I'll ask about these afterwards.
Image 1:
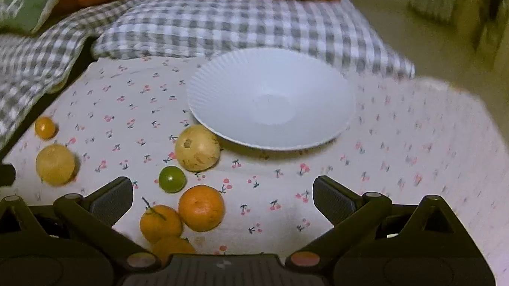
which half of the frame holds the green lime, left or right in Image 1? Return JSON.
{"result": "left"}
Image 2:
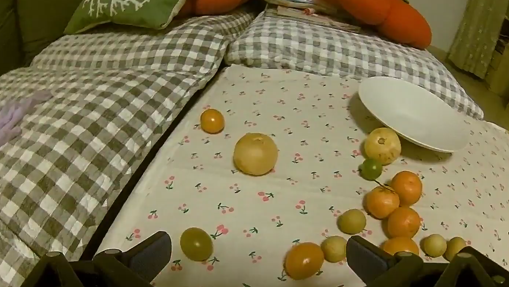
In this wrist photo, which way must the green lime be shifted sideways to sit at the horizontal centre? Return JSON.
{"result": "left"}
